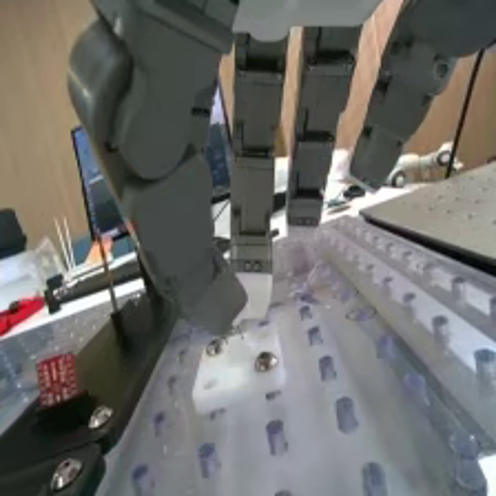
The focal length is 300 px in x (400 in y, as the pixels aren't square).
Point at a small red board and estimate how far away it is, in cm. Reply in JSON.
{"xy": [58, 375], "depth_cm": 14.4}
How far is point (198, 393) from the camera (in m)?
0.126
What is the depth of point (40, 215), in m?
2.708
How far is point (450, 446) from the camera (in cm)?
8.1
